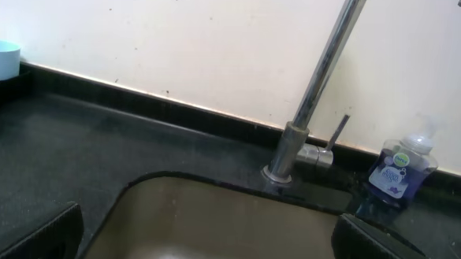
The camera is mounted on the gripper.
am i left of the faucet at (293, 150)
Yep.

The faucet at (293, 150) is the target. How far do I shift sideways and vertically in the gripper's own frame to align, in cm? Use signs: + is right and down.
13, 14

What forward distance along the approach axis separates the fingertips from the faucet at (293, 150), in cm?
27

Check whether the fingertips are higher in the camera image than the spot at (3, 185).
Nope.

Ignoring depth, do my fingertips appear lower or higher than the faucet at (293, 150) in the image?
Lower.

